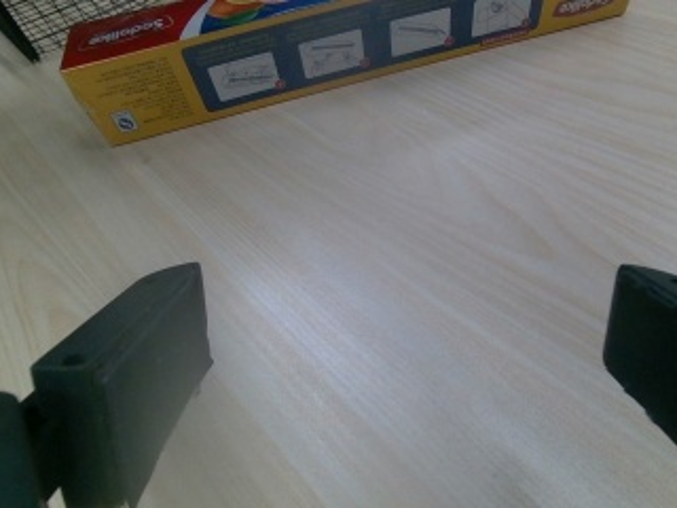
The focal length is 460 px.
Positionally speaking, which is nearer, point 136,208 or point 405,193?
point 405,193

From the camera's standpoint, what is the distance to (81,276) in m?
0.224

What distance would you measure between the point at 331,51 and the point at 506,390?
205 millimetres

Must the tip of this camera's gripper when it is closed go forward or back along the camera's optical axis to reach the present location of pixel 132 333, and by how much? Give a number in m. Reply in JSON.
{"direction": "back", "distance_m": 0.041}

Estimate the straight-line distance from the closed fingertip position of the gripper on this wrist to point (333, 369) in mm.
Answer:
75

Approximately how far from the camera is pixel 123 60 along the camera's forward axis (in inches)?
9.58

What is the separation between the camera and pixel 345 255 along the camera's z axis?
0.206m

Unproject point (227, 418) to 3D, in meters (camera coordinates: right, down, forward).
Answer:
(-0.040, 0.060, 0.171)

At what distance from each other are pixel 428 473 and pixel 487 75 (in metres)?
0.223

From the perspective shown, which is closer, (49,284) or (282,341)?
(282,341)

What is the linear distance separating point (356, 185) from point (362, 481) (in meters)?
0.136

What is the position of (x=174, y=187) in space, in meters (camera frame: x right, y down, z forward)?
(-0.087, -0.036, 0.251)

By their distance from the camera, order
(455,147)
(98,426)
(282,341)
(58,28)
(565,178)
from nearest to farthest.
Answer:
(98,426)
(282,341)
(565,178)
(455,147)
(58,28)

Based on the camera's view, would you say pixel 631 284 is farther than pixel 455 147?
No

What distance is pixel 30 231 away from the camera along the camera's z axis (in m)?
0.248

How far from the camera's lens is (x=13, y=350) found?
20.5 cm

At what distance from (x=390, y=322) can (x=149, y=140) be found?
0.625 feet

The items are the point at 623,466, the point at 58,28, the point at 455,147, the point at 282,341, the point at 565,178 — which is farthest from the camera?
the point at 58,28

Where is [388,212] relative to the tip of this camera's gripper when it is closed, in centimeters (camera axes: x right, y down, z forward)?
(0.9, -2.6, 10.5)

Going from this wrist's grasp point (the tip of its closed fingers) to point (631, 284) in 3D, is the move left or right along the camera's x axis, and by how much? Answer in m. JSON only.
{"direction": "right", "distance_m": 0.039}

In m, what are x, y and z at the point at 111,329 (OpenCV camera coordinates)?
(-0.034, 0.011, 0.071)

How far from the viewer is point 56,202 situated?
260mm

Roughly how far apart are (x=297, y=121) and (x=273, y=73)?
0.030 metres

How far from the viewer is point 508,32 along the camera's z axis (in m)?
0.277

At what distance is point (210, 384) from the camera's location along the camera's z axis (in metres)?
0.179

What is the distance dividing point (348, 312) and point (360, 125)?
0.389 ft

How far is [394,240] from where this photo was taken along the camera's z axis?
206 mm
